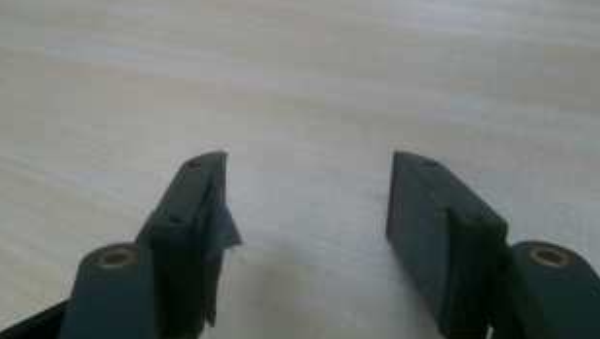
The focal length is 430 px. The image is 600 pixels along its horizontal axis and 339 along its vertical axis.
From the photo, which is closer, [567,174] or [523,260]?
[523,260]

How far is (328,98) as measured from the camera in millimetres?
139

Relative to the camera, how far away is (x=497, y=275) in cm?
7.1

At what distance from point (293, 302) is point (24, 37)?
0.187 meters

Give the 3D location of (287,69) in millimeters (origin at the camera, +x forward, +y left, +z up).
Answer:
(149, 5, 36)

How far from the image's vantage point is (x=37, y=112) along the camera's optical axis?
0.563ft

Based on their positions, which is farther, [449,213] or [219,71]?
[219,71]

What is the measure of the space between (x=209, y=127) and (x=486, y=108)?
0.088 meters

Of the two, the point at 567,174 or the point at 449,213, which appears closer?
the point at 449,213

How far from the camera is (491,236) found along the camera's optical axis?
70mm

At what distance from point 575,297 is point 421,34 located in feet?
0.335

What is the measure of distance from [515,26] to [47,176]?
0.559 feet

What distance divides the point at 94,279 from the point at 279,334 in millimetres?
63

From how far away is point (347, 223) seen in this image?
120 millimetres

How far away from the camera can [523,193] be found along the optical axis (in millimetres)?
113

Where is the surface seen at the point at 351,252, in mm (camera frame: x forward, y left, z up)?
(117, -14, -22)

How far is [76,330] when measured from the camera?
53 millimetres

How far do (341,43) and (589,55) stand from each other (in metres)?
0.072

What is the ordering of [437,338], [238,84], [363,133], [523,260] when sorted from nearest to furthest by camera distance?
[523,260], [437,338], [363,133], [238,84]

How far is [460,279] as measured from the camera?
0.072 m

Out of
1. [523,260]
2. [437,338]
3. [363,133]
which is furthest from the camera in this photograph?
[363,133]

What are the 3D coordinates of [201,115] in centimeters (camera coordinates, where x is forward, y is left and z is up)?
(14.9, 3.5, 1.9)

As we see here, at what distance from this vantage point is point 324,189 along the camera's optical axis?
12.6 cm
